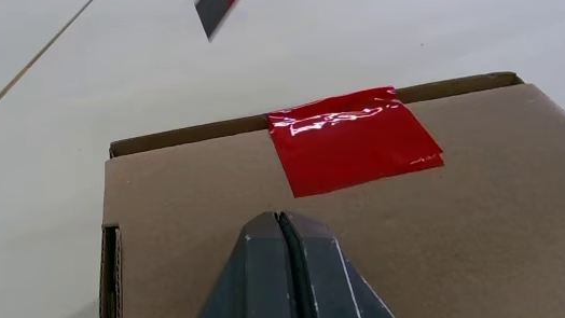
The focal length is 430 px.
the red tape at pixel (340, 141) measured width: 4.3 centimeters
